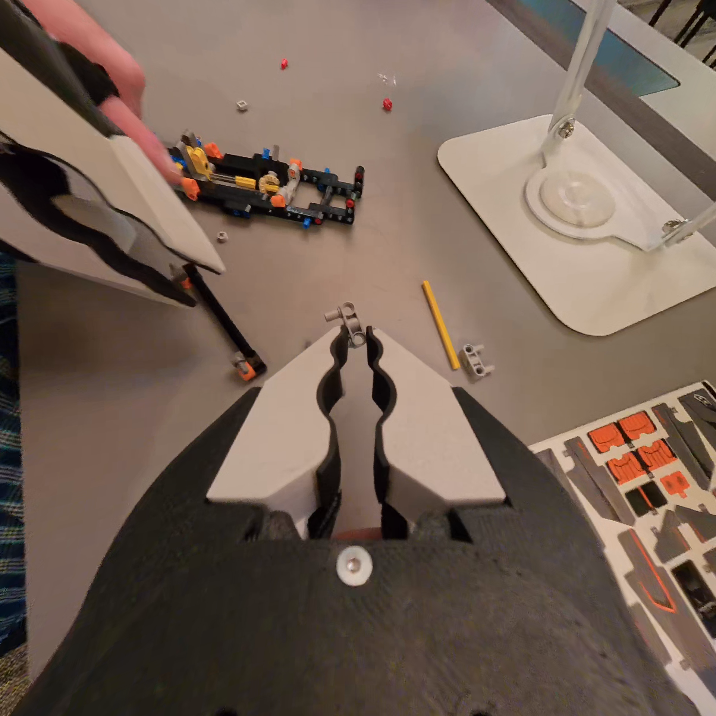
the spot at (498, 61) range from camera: 355mm
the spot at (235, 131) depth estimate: 287mm
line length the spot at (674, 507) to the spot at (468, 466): 204mm
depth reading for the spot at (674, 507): 178mm
